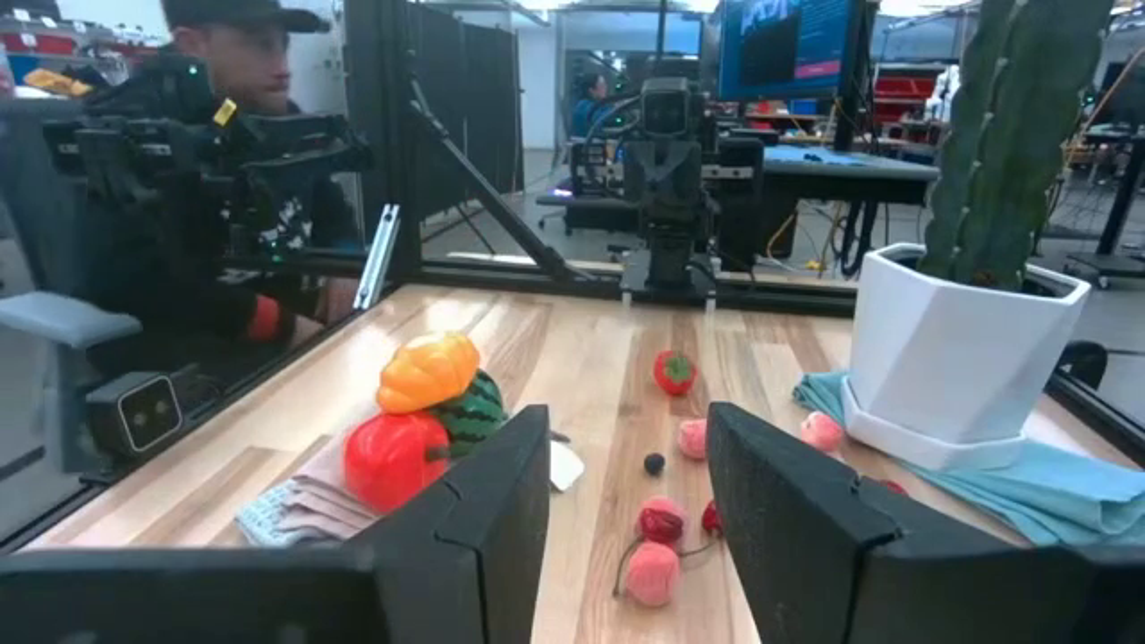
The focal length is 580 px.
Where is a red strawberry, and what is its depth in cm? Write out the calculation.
Pixel: (673, 372)
Edges: (657, 356), (689, 388)
Span in the image = sqrt((689 - 657)^2 + (388 - 356)^2) = 45 px
Actual span ≈ 3.9 cm
Depth = focal length * actual span / span in the image = 580 * 3.9 / 45 = 50.3 cm
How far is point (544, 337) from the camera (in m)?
0.64
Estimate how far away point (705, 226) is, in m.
0.71
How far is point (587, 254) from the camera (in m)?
1.07
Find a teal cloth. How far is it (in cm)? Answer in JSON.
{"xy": [1067, 498], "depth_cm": 36.6}
